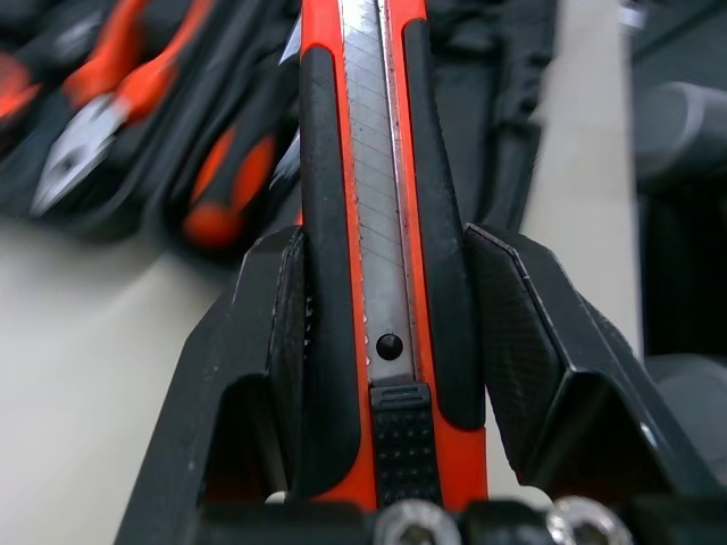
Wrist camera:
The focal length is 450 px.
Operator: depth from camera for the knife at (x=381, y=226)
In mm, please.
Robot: 88
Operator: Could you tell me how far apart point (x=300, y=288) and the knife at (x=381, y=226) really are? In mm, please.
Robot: 21
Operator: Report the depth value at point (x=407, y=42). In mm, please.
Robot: 103
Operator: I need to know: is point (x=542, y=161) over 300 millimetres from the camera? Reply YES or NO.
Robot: NO
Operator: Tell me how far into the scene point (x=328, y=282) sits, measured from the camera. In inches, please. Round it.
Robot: 3
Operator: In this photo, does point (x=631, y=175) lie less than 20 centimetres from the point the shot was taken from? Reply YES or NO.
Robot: NO
